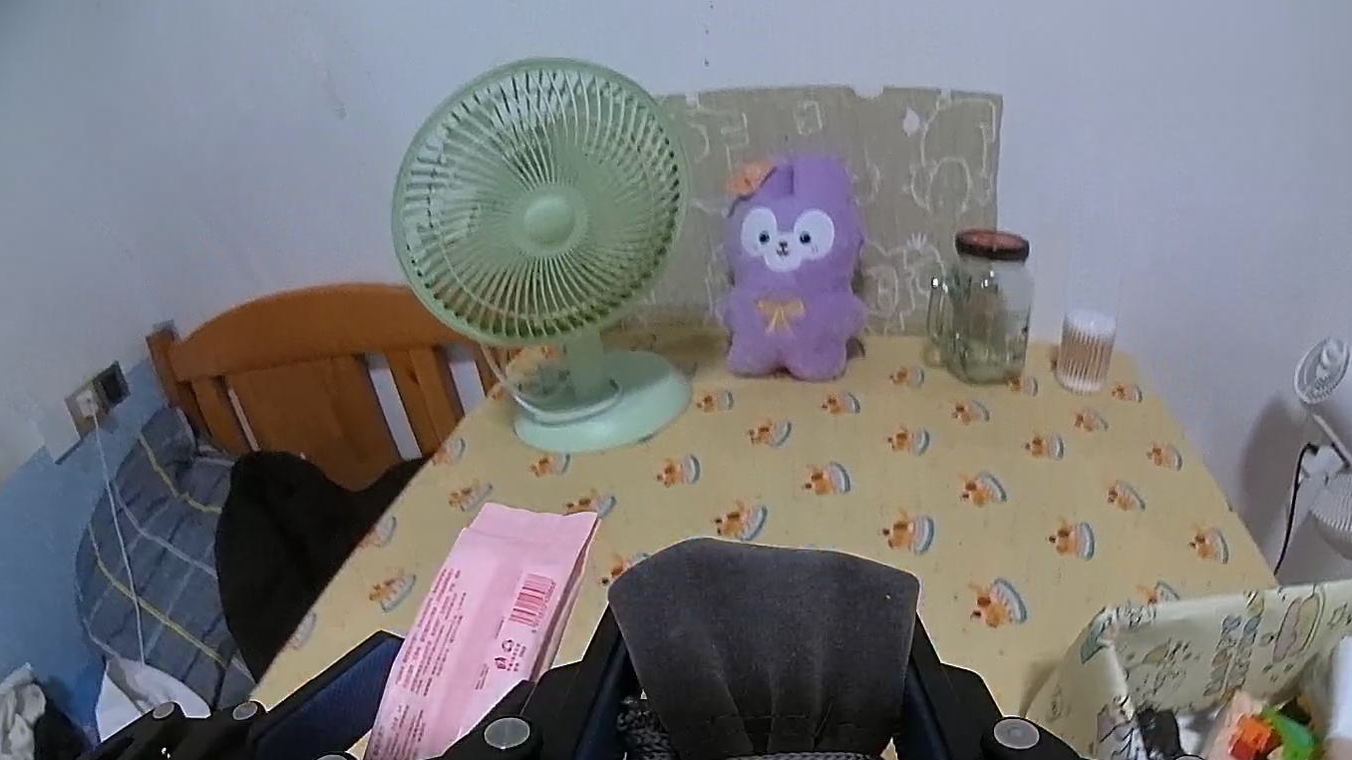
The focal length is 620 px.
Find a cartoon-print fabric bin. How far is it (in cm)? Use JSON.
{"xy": [1161, 652], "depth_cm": 21.7}
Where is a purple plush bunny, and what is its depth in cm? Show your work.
Position in the image: (795, 234)
Opposite edges: (732, 267), (855, 267)
Span in pixels = 855 − 732 = 123 px
Real span ≈ 12.0 cm
Distance from the camera = focal length × real span ÷ span in pixels = 620 × 12.0 ÷ 123 = 60.5 cm
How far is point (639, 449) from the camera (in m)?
0.518
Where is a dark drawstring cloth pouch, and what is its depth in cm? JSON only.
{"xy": [756, 648], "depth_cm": 9.4}
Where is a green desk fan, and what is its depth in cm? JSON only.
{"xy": [540, 193], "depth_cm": 36.0}
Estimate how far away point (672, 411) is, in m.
0.560
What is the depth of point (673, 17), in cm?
50.7
